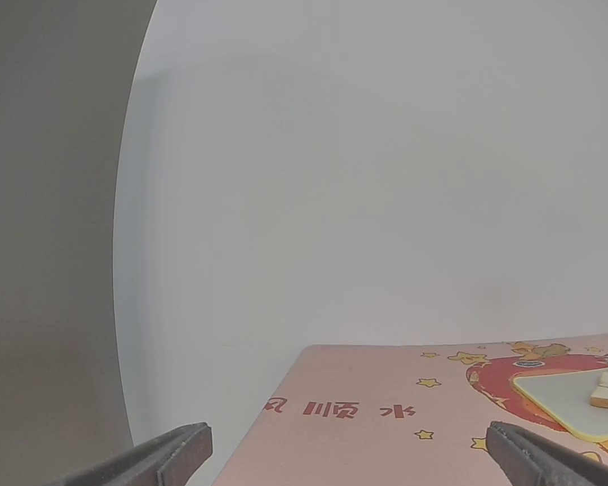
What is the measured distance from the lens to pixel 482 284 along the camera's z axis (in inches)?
24.03

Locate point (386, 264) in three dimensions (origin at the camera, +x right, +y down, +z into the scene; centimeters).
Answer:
(18.7, 4.8, 65.1)

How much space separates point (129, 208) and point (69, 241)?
13.23 inches

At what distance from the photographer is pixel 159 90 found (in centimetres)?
79.8

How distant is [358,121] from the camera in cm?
69.9

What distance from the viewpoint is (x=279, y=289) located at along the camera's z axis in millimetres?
681

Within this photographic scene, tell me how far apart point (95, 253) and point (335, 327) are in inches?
20.47

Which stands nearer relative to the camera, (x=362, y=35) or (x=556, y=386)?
(x=556, y=386)

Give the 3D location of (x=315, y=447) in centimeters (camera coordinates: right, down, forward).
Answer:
(0.7, 19.7, 24.4)

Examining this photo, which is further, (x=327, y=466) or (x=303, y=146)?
(x=303, y=146)

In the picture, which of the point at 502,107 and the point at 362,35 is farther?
the point at 362,35

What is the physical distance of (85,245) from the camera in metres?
0.48

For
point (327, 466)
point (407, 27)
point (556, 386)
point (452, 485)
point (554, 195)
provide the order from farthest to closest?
point (407, 27), point (554, 195), point (556, 386), point (327, 466), point (452, 485)

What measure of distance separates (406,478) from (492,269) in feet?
1.90

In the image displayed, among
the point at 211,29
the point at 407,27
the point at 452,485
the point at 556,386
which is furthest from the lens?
the point at 211,29

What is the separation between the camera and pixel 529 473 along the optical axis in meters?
0.05

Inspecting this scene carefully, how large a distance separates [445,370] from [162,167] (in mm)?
821

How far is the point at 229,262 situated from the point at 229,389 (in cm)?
31.4

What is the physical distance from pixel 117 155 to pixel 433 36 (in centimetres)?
84.2

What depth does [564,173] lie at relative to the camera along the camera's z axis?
0.60 metres

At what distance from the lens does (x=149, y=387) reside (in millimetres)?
703

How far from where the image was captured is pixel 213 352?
686mm

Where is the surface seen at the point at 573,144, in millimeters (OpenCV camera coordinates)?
(732, -307, 608)
